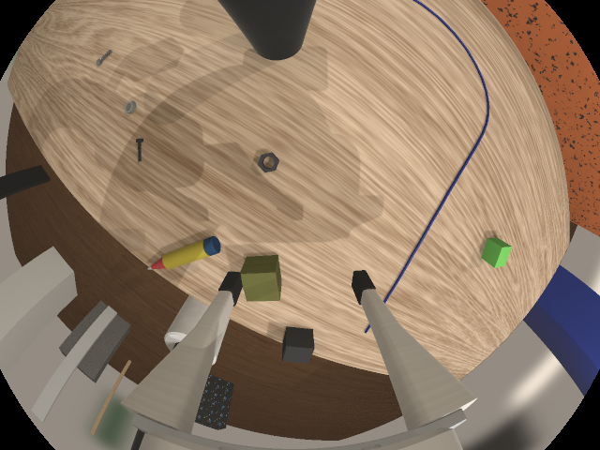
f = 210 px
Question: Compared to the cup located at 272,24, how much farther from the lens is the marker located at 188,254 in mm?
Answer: 108

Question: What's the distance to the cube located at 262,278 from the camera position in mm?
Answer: 180

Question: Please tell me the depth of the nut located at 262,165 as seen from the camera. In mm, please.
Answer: 170

